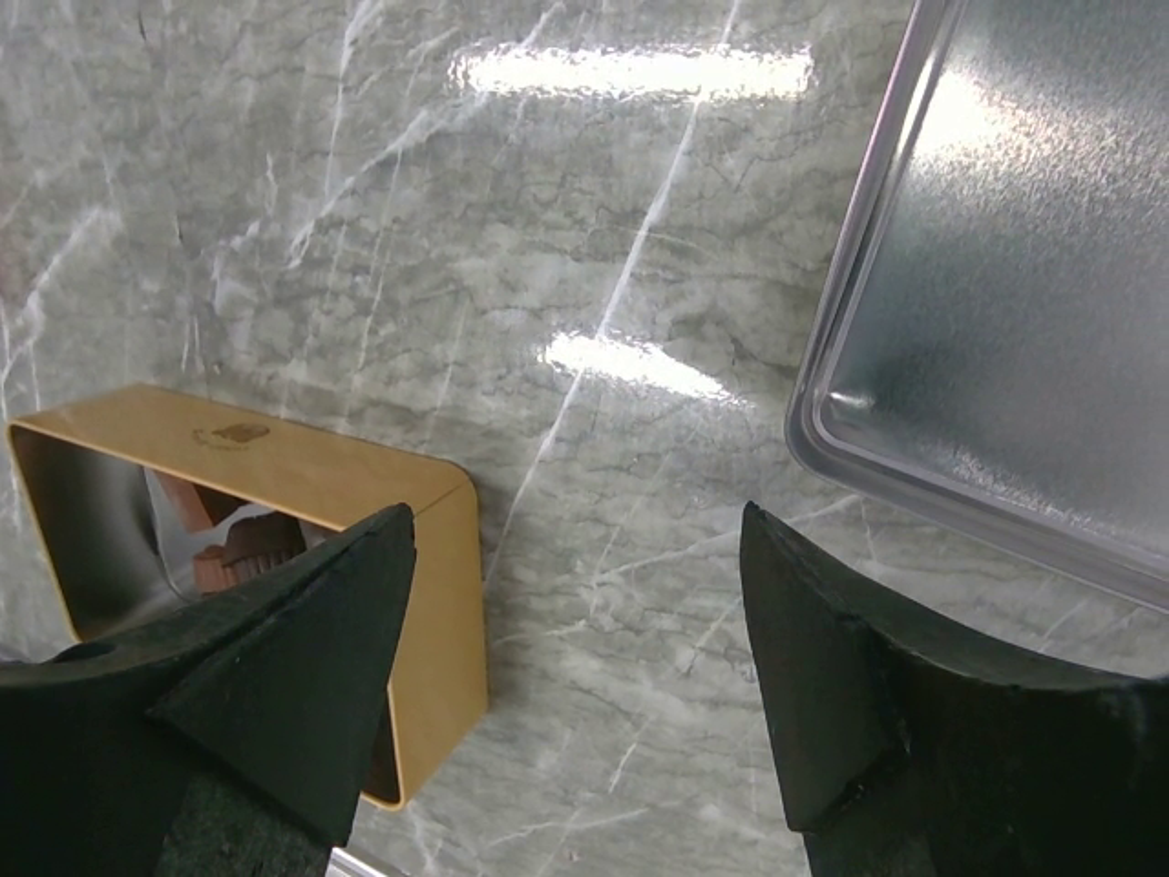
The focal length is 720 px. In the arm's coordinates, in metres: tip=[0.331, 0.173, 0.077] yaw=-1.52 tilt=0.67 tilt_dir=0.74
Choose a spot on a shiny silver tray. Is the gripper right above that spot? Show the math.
Shiny silver tray: pixel (1023, 274)
Going straight down, the gripper lands at: (685, 425)
Error right in the image ≈ 0.075 m
Error up in the image ≈ 0.047 m
Image right, in the arm's axes = (cos(yaw), sin(yaw)) = (cos(-1.52), sin(-1.52)) = (0.051, -0.999)
Image up, in the arm's axes = (-sin(yaw), cos(yaw)) = (0.999, 0.051)
Move = error right × image right + error up × image up = 0.075 × (0.051, -0.999) + 0.047 × (0.999, 0.051) = (0.051, -0.073) m
New position = tip + move = (0.331, 0.173) + (0.051, -0.073) = (0.382, 0.100) m
Length of the move = √(0.051² + (-0.073)²) = 0.089 m
Lined up (within 0.02 m)? 0.089 ≥ 0.02, so no
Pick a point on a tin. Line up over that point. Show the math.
Tin: pixel (347, 503)
Going straight down, the gripper lands at: (685, 425)
Error right in the image ≈ -0.093 m
Error up in the image ≈ -0.028 m
Image right, in the arm's axes = (cos(yaw), sin(yaw)) = (cos(-1.52), sin(-1.52)) = (0.051, -0.999)
Image up, in the arm's axes = (-sin(yaw), cos(yaw)) = (0.999, 0.051)
Move = error right × image right + error up × image up = -0.093 × (0.051, -0.999) + (-0.028) × (0.999, 0.051) = (-0.033, 0.091) m
New position = tip + move = (0.331, 0.173) + (-0.033, 0.091) = (0.298, 0.264) m
Length of the move = √((-0.033)² + 0.091²) = 0.097 m
Lined up to begin with (within 0.02 m)? 0.097 ≥ 0.02, so no
